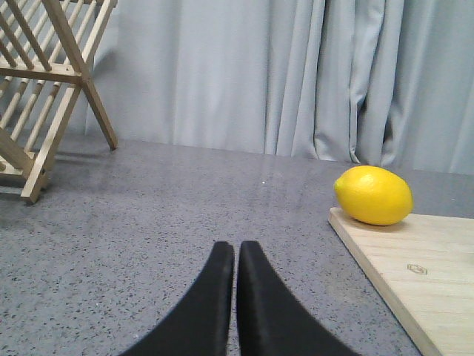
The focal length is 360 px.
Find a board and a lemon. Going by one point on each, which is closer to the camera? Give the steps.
Board: at (417, 259), depth ~ 34.9 cm
Lemon: at (372, 194), depth ~ 38.8 cm
Comparison: 34.9 < 38.8
Closer: board
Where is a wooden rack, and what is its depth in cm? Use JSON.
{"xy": [53, 47], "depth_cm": 58.3}
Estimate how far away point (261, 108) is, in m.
0.76
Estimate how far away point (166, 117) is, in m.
0.77
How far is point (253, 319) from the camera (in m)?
0.07
